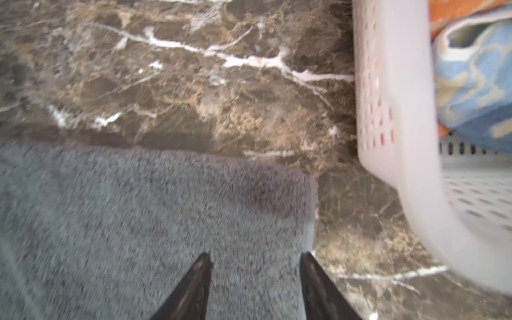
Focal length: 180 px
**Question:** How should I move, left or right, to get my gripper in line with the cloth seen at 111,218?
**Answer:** Left

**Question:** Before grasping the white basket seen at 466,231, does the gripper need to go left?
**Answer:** No

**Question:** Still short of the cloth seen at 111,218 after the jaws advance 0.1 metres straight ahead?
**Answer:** No

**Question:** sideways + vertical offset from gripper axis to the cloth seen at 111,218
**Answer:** Left by 0.133 metres; down by 0.033 metres

